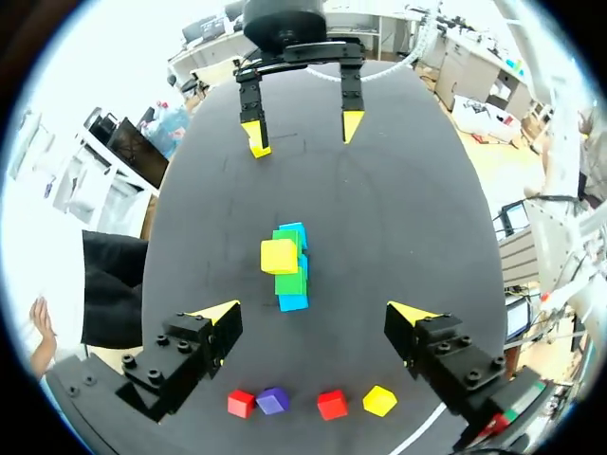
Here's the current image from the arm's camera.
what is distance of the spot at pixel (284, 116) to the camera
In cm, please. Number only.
38.5
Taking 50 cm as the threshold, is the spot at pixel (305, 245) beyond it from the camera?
No
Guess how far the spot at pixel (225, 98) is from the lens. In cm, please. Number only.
46.3
